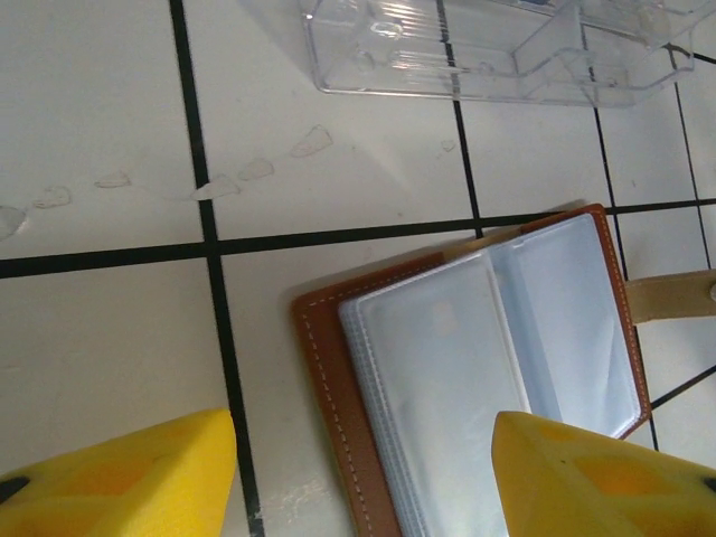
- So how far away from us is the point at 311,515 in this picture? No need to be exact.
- 12 centimeters.
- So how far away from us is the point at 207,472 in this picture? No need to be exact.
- 8 centimeters.
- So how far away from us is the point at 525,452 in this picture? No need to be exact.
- 8 centimeters.
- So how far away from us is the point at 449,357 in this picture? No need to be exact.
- 14 centimeters.
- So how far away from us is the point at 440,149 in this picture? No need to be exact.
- 16 centimeters.
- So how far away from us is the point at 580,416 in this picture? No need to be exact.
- 17 centimeters.
